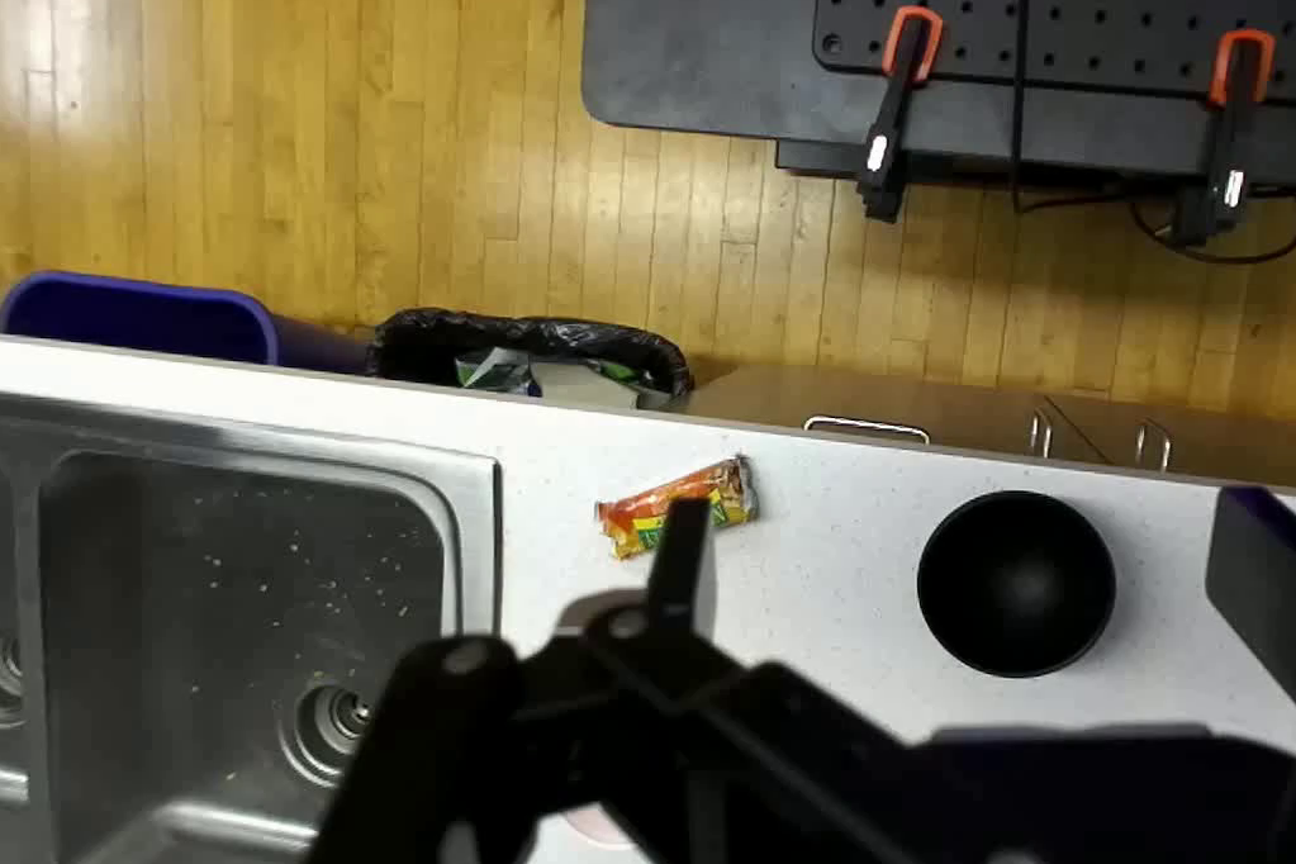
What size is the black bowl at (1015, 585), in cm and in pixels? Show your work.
Physical span ≈ 12.8 cm
Edges: (943, 647), (1088, 522)
Apparent span = √((1088 − 943)² + (647 − 522)²) = 191 px
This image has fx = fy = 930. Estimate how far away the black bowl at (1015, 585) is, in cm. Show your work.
Depth = focal length × physical span / apparent span = 930 × 12.8 / 191 = 62.3 cm
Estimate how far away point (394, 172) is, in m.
1.648
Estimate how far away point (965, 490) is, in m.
0.649
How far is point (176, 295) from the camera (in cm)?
117.2
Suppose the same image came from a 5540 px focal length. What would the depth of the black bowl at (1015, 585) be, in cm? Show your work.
Depth = focal length × physical span / apparent span = 5540 × 12.8 / 191 = 371.3 cm
